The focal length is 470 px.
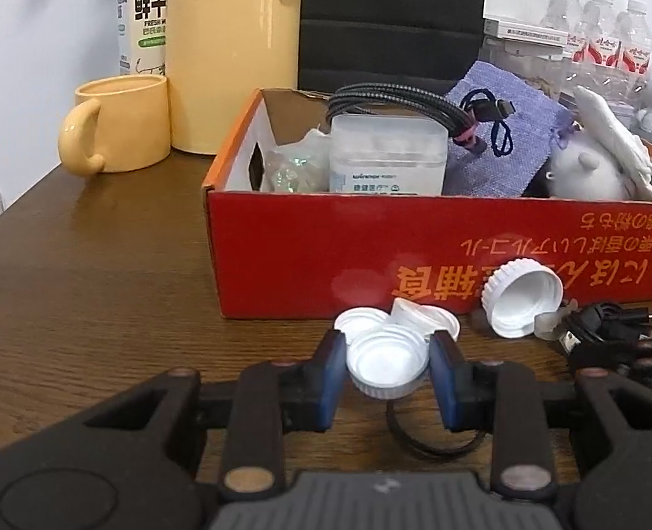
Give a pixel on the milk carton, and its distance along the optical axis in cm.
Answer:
(143, 11), 44.6 cm

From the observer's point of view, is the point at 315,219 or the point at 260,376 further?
the point at 315,219

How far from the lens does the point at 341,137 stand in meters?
0.254

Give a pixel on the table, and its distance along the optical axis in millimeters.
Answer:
(76,283), 263 millimeters

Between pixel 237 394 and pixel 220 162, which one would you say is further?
pixel 220 162

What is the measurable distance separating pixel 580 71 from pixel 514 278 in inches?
21.66

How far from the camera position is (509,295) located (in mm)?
222

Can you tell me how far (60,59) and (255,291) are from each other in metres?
0.664

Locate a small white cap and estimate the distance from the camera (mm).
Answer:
[386, 364], 142 mm

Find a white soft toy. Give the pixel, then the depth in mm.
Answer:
[590,170], 262 mm

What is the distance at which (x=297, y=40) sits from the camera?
0.438 metres

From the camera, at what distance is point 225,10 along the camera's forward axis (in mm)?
378

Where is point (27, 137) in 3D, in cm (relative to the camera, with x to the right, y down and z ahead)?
(-54.0, -20.8, 70.0)

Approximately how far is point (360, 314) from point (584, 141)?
0.646 feet

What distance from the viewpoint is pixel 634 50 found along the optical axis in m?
0.560

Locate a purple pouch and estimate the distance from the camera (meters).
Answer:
[495,144], 0.300 meters

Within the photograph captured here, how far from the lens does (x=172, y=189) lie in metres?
0.383

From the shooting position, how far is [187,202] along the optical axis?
362 mm

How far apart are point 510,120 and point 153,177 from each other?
1.004 feet

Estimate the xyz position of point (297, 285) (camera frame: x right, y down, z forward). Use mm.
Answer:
(-14, 10, 228)

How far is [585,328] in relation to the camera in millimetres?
210

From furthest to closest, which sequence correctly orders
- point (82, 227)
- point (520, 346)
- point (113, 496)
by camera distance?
point (82, 227) → point (520, 346) → point (113, 496)

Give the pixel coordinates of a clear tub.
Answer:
[386,157]
